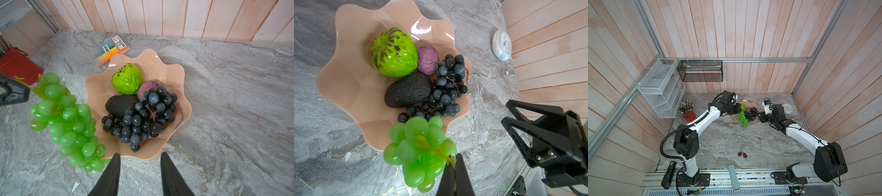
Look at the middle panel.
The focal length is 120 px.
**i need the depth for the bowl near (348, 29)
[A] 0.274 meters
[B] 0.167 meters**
B

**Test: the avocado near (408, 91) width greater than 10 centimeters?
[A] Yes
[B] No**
B

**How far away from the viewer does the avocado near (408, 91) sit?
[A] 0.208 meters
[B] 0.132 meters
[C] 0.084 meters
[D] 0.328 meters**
A

